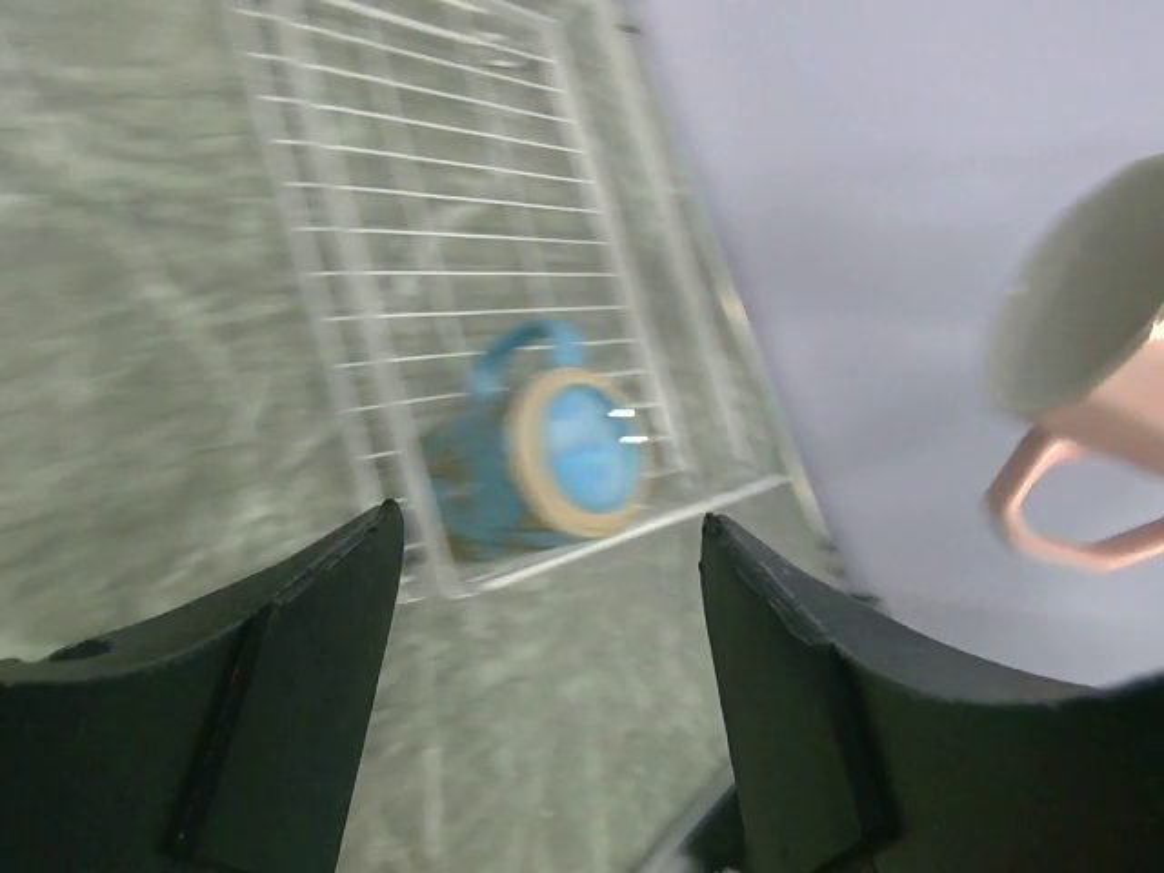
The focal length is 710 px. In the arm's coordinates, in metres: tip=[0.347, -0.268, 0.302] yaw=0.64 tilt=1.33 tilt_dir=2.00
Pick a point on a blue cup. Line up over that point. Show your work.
Blue cup: at (548, 464)
Spot straight below the gripper: (197, 631)
Error right in the picture ≈ 0.094 m
Error up in the picture ≈ 0.069 m
Picture right, in the arm's axes = (cos(yaw), sin(yaw)) = (cos(0.64), sin(0.64)) = (0.802, 0.597)
Picture up, in the arm's axes = (-sin(yaw), cos(yaw)) = (-0.597, 0.802)
Move = error right * picture right + error up * picture up = 0.094 * (0.802, 0.597) + 0.069 * (-0.597, 0.802) = (0.034, 0.111) m
New position = tip + move = (0.347, -0.268) + (0.034, 0.111) = (0.381, -0.157) m
Distance to move = sqrt(0.034^2 + 0.111^2) = 0.116 m
Lined up before moving (within 0.02 m)? 0.116 >= 0.02, so no
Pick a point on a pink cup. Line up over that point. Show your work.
Pink cup: at (1092, 346)
Spot straight below the gripper: (197, 631)
Error right in the picture ≈ 0.132 m
Error up in the picture ≈ 0.061 m
Picture right, in the arm's axes = (cos(yaw), sin(yaw)) = (cos(0.64), sin(0.64)) = (0.802, 0.597)
Picture up, in the arm's axes = (-sin(yaw), cos(yaw)) = (-0.597, 0.802)
Move = error right * picture right + error up * picture up = 0.132 * (0.802, 0.597) + 0.061 * (-0.597, 0.802) = (0.069, 0.128) m
New position = tip + move = (0.347, -0.268) + (0.069, 0.128) = (0.416, -0.140) m
Distance to move = sqrt(0.069^2 + 0.128^2) = 0.145 m
Lined up before moving (within 0.02 m)? 0.145 >= 0.02, so no
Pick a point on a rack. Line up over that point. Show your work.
Rack: at (455, 237)
Spot straight below the gripper: (197, 631)
Error right in the picture ≈ 0.116 m
Error up in the picture ≈ 0.290 m
Picture right, in the arm's axes = (cos(yaw), sin(yaw)) = (cos(0.64), sin(0.64)) = (0.802, 0.597)
Picture up, in the arm's axes = (-sin(yaw), cos(yaw)) = (-0.597, 0.802)
Move = error right * picture right + error up * picture up = 0.116 * (0.802, 0.597) + 0.290 * (-0.597, 0.802) = (-0.080, 0.302) m
New position = tip + move = (0.347, -0.268) + (-0.080, 0.302) = (0.267, 0.034) m
Distance to move = sqrt((-0.080)^2 + 0.302^2) = 0.312 m
Lined up before moving (within 0.02 m)? 0.312 >= 0.02, so no
